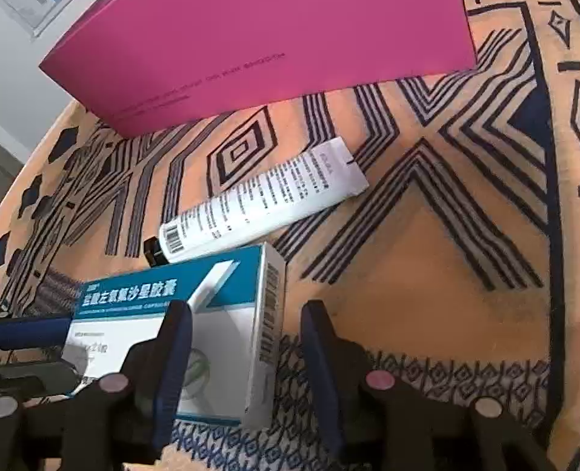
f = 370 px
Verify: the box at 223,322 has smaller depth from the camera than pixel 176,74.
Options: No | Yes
Yes
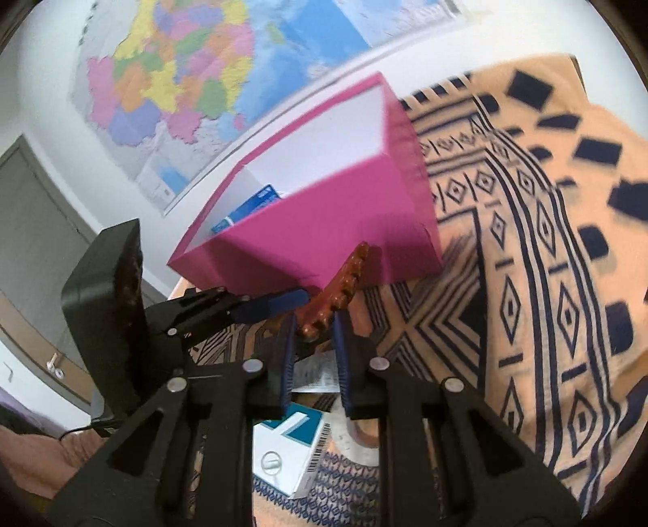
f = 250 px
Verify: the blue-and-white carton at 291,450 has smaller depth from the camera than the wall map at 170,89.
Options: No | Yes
Yes
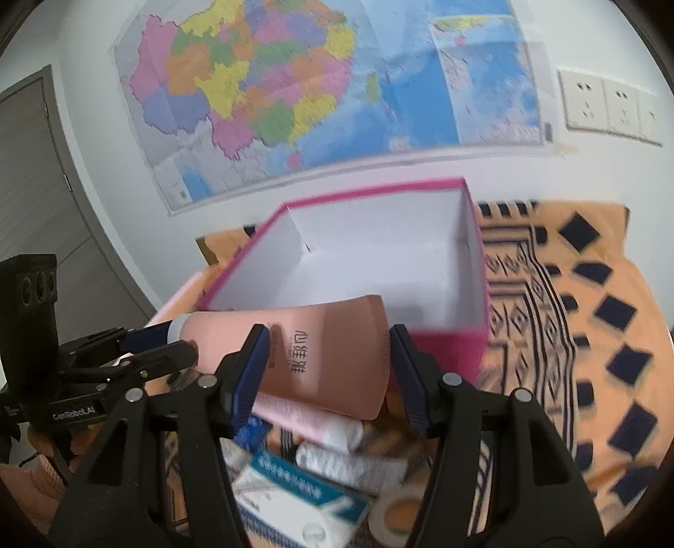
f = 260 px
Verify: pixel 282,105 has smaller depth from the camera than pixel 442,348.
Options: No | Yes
No
